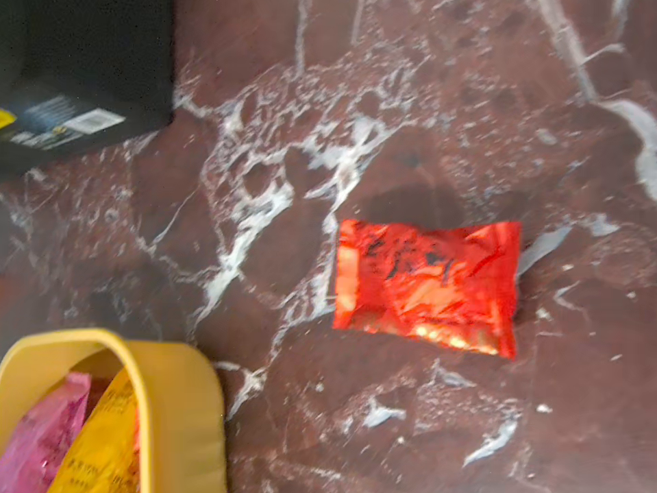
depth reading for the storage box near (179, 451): 25.9 cm
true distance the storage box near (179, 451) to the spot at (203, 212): 14.8 cm
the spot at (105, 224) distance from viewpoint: 40.3 cm
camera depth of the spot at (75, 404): 31.9 cm
